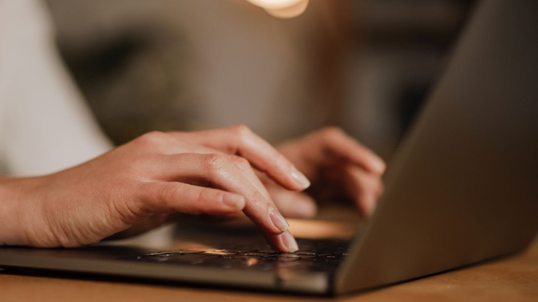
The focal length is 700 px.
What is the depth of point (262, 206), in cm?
41.2
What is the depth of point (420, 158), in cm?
32.1
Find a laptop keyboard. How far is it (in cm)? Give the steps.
Location: (257, 257)
Edge pixels: (134, 259), (347, 255)
Size in pixels = sqrt((347 - 134)^2 + (259 - 255)^2) = 213 px
True size: about 12.0 cm
Distance = focal length * true size / size in pixels = 700 * 12.0 / 213 = 39.4 cm
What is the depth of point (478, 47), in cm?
31.9
